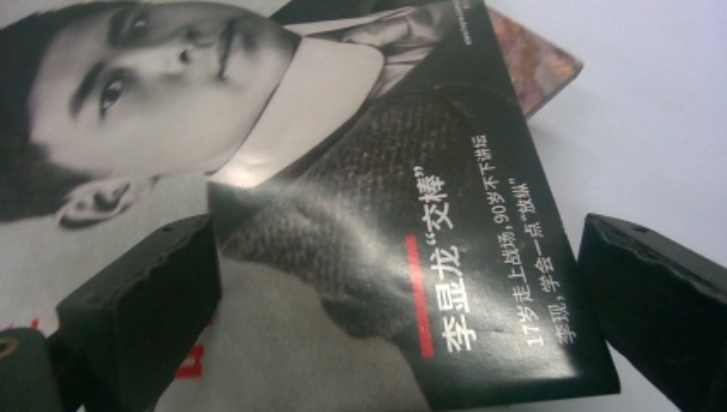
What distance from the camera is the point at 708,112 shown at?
0.483ft

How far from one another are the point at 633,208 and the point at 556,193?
2.7cm

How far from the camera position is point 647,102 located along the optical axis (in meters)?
0.152

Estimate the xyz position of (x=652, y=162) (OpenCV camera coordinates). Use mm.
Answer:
(110, -16, 141)

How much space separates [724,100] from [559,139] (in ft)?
0.223

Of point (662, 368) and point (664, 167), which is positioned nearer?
point (662, 368)

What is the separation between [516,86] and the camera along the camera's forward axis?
0.371ft

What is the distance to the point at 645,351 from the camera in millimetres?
68

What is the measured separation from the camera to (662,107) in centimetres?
15.0

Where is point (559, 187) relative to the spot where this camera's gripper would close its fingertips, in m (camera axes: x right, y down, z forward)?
(0.065, -0.013, 0.028)

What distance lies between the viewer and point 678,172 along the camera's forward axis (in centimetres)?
13.8

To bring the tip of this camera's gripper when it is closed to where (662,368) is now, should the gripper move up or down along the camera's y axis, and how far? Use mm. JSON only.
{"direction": "down", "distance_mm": 22}

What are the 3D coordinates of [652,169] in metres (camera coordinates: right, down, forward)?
(0.109, -0.014, 0.139)

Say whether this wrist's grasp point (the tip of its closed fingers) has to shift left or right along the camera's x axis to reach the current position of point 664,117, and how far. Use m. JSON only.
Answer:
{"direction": "right", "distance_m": 0.112}

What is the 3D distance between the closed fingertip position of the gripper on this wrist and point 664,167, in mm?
110

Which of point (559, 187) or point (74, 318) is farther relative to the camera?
point (559, 187)

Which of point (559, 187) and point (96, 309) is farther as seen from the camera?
point (559, 187)

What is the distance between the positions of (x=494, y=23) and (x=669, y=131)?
8.5cm

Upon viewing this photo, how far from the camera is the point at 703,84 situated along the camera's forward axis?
153 millimetres

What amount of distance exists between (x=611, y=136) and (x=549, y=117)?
2.4 cm

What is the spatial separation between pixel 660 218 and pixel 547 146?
0.046 meters

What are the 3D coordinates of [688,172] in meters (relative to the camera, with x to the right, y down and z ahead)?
(0.121, -0.012, 0.137)

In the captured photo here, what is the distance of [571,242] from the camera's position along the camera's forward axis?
0.130 meters

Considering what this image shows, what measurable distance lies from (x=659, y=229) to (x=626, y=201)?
13mm

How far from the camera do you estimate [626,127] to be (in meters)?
0.148
